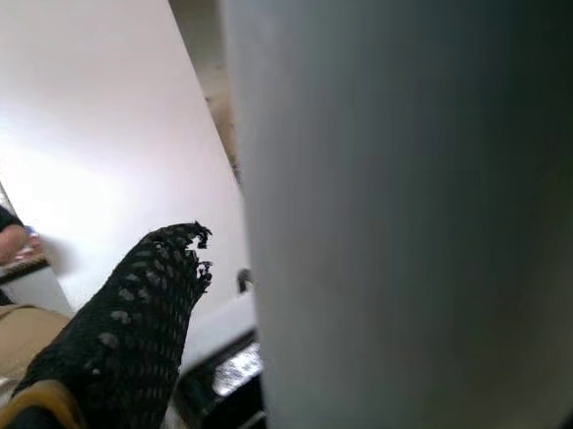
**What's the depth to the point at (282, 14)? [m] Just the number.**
0.047

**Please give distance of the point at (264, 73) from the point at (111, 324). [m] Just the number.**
0.042

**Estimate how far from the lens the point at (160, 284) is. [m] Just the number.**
0.073

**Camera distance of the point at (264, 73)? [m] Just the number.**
0.049

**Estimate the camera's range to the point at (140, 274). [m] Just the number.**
0.077

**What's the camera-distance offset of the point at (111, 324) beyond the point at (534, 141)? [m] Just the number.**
0.023

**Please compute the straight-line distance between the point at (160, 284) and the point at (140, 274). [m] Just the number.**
0.007

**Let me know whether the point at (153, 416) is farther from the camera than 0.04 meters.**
Yes.

